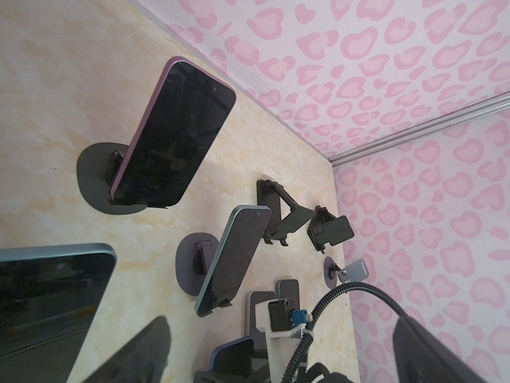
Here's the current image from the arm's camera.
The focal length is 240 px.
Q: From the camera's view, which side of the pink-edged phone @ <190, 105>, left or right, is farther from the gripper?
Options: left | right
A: left
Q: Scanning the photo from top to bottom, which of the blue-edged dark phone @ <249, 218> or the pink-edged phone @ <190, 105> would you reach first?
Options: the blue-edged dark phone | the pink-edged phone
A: the pink-edged phone
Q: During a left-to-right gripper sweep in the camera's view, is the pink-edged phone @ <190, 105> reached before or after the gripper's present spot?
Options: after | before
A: before
